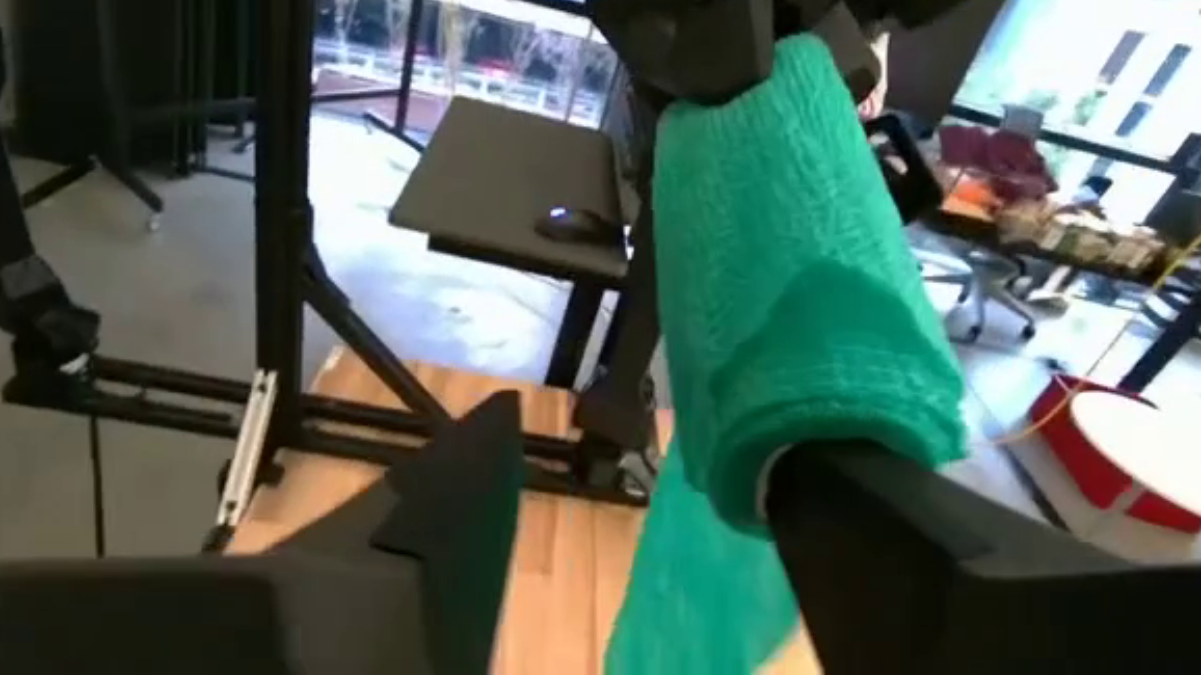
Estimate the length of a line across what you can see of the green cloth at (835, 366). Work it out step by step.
Real span ≈ 4.1 cm
Opposite edges: (668, 350), (962, 379)
Apparent span = √((962 - 668)² + (379 - 350)²) = 295 px
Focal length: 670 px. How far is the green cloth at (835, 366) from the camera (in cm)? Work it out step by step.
Distance = focal length · real span / apparent span = 670 · 4.1 / 295 = 9.3 cm
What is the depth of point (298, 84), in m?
0.53
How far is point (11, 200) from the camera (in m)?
0.58
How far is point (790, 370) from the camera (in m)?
0.09
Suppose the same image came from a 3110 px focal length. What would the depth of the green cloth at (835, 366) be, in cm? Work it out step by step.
Distance = focal length · real span / apparent span = 3110 · 4.1 / 295 = 43.2 cm
